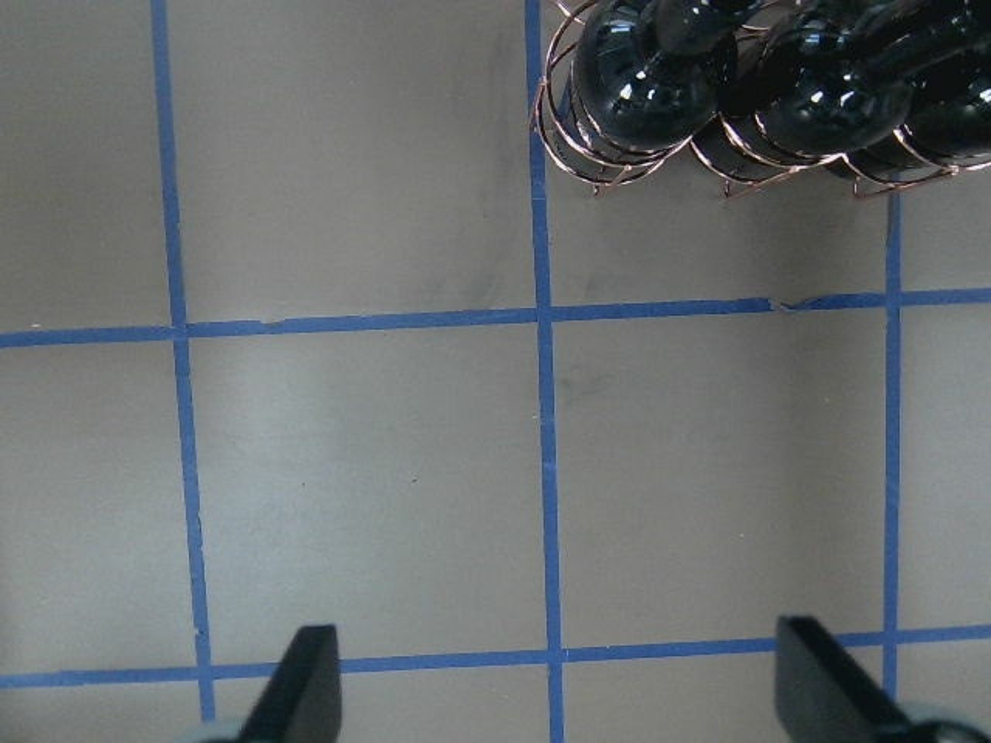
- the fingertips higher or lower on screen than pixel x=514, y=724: higher
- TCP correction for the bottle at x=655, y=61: 2.1 in to the right / 6.8 in up
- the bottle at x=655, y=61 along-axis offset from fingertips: 5.9 in
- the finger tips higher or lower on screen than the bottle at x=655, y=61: lower
